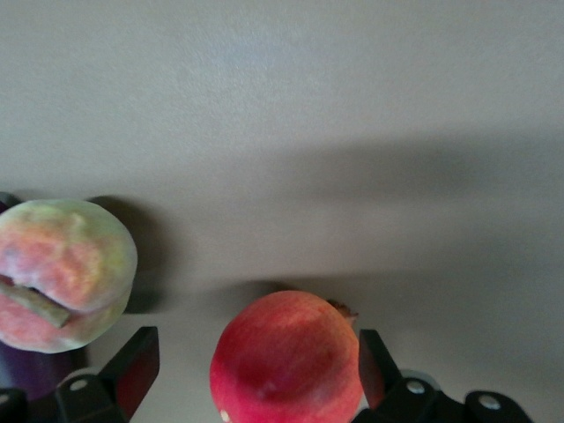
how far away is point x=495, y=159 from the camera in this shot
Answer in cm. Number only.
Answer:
17.3
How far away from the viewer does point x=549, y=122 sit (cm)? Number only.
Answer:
16.5
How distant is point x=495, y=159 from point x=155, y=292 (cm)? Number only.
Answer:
21.6
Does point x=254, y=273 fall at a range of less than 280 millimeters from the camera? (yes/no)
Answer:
Yes
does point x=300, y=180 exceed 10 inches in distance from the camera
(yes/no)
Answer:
No
